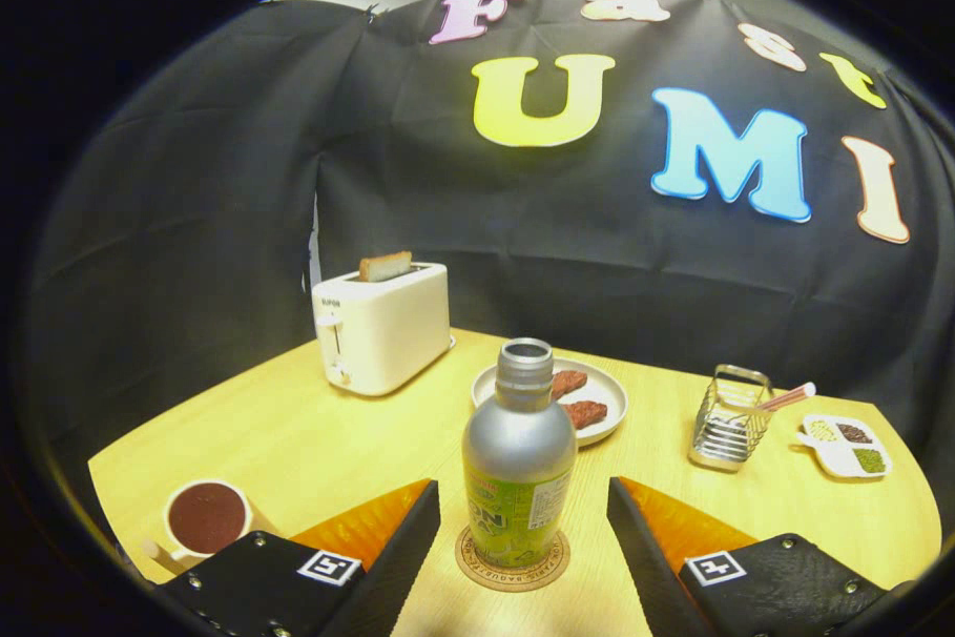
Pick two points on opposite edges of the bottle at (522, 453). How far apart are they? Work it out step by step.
Real size ~ 5.4 cm
Endpoints: (462, 453), (576, 453)
Size in pixels = 576 - 462 = 114 px
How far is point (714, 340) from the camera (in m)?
0.581
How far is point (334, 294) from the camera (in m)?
0.387
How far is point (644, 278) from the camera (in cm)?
59.2
